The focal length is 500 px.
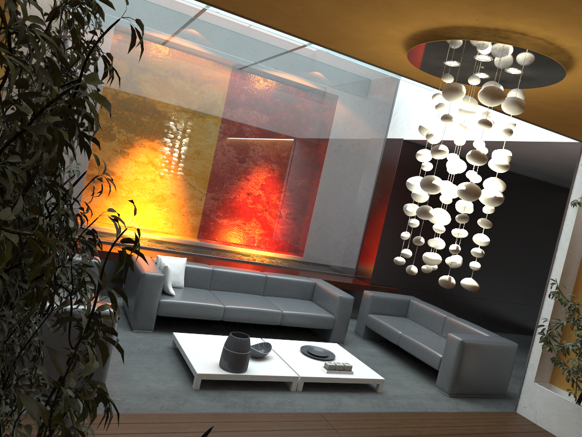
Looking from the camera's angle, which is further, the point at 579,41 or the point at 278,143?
the point at 278,143

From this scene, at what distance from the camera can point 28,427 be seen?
4.81ft

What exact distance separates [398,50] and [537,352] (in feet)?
12.1

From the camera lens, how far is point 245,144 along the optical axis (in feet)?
24.5

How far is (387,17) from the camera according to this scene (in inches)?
119

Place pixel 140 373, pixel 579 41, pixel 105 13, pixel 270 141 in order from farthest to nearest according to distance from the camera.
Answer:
pixel 270 141
pixel 105 13
pixel 140 373
pixel 579 41

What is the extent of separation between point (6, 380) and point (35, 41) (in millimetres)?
1140

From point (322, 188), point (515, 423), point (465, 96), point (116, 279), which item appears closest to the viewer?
point (116, 279)

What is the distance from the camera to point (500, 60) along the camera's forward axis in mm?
3077

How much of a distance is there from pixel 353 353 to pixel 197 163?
133 inches

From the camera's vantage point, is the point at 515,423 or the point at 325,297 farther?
the point at 325,297

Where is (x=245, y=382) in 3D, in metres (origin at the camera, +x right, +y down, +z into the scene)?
(-0.42, 1.54, 4.73)

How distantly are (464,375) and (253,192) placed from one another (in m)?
3.87

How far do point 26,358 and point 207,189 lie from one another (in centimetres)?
402

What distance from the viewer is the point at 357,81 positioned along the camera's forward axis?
8.11 metres

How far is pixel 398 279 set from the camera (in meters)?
8.44

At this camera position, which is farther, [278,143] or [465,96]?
[278,143]

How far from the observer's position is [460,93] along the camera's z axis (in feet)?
10.2

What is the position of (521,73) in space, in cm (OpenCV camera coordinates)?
(146, -92, 319)

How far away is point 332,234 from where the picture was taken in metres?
8.34

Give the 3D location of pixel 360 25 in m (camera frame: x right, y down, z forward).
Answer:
(0.45, -1.25, 3.28)

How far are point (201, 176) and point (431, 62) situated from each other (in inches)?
175

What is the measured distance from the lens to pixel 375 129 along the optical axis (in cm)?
839
